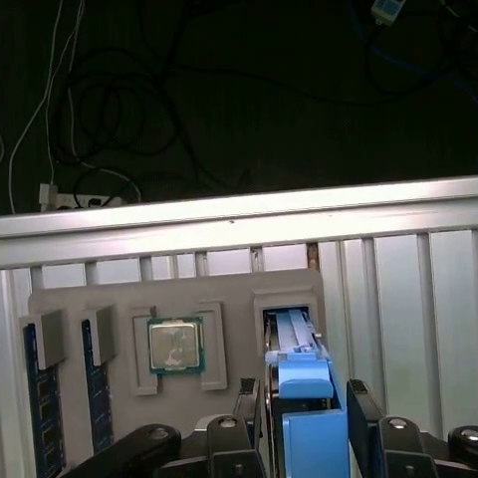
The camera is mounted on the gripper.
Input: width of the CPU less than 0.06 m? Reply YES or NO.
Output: YES.
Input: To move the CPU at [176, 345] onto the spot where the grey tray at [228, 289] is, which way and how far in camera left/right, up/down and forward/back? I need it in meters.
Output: Right 0.033 m, up 0.036 m and forward 0.013 m.
